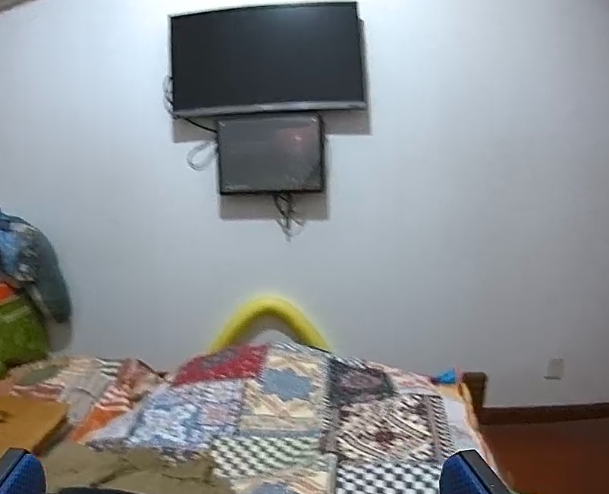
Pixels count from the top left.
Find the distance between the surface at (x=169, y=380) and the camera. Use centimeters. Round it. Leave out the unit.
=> 103
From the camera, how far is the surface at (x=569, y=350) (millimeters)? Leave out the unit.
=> 1797
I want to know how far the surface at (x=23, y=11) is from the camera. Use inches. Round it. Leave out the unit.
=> 68
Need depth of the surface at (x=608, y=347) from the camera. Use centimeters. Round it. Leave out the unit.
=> 179
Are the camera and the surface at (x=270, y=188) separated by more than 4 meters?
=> No
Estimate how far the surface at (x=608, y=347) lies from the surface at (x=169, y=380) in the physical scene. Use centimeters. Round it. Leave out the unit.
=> 188
